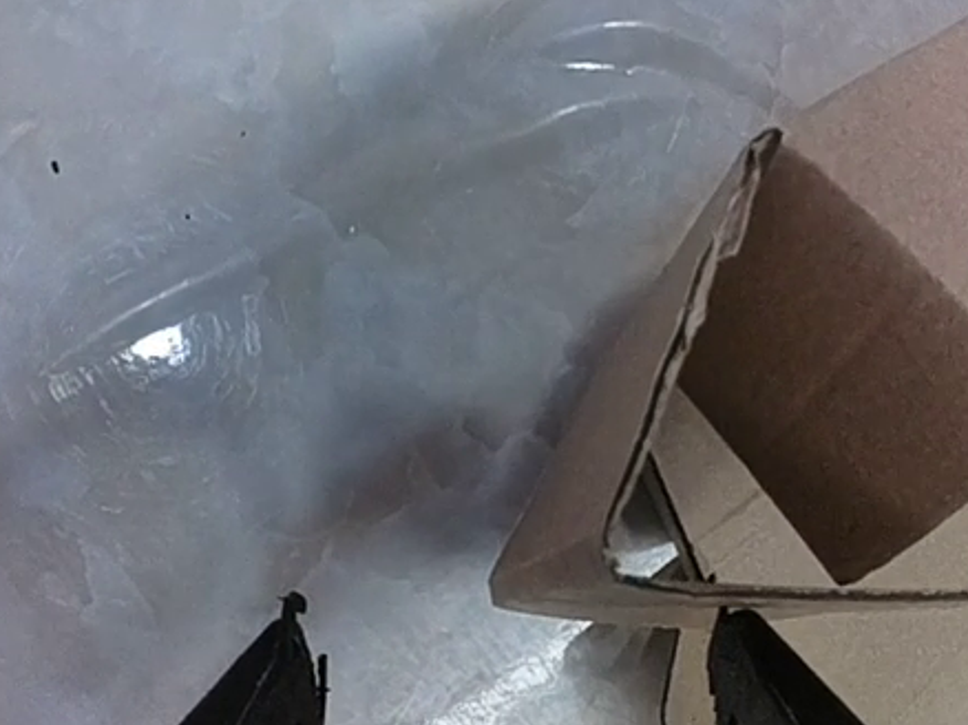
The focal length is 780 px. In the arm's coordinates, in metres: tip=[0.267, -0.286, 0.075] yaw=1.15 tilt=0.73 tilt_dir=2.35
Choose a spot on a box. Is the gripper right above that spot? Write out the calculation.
Box: at (966, 219)
Going straight down, the gripper lands at: (415, 570)
Gap right in the picture ≈ 0.047 m
Gap up in the picture ≈ 0.052 m
Picture right, in the arm's axes = (cos(yaw), sin(yaw)) = (cos(1.15), sin(1.15)) = (0.408, 0.913)
Picture up, in the arm's axes = (-sin(yaw), cos(yaw)) = (-0.913, 0.408)
Move = gap right × picture right + gap up × picture up = 0.047 × (0.408, 0.913) + 0.052 × (-0.913, 0.408) = (-0.028, 0.064) m
Target = tip + move = (0.267, -0.286) + (-0.028, 0.064) = (0.239, -0.222) m
Distance to move = √((-0.028)² + 0.064²) = 0.070 m
Lined up (within 0.02 m)? 0.070 ≥ 0.02, so no
